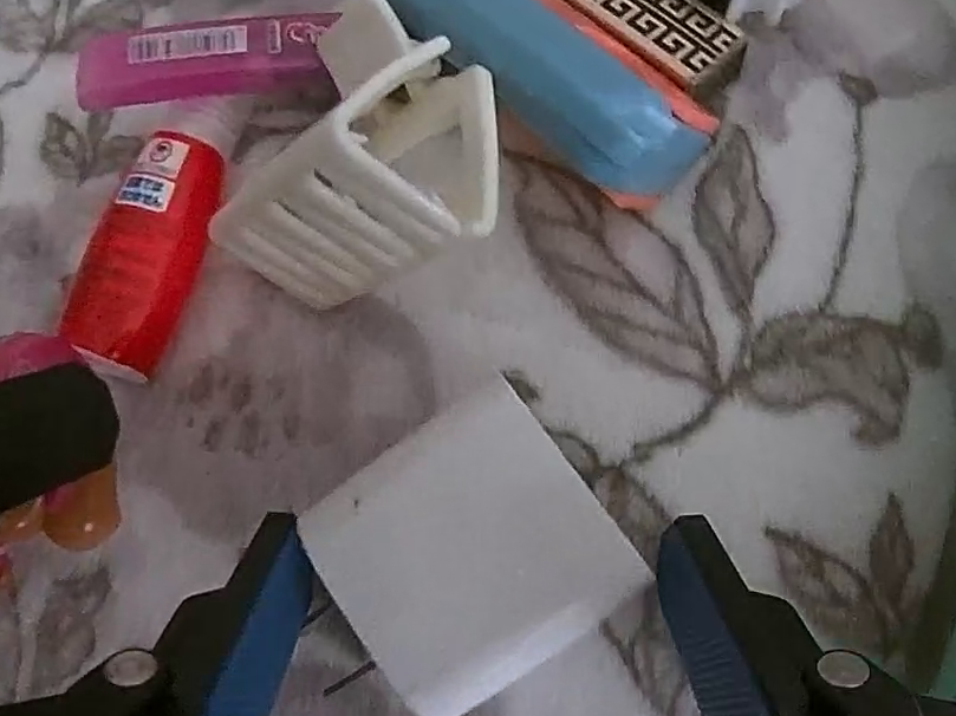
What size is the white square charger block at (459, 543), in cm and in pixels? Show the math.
Actual size ≈ 4.0 cm
Endpoints: (392, 449), (544, 661)
Size in pixels = √((544 - 392)² + (661 - 449)²) = 261 px
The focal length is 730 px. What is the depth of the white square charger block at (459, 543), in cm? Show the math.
Distance from the camera = focal length · actual size / size in pixels = 730 · 4.0 / 261 = 11.2 cm
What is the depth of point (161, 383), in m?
0.147
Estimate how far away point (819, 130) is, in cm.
14.1
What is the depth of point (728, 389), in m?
0.129
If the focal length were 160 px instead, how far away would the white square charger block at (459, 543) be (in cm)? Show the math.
Distance from the camera = focal length · actual size / size in pixels = 160 · 4.0 / 261 = 2.5 cm
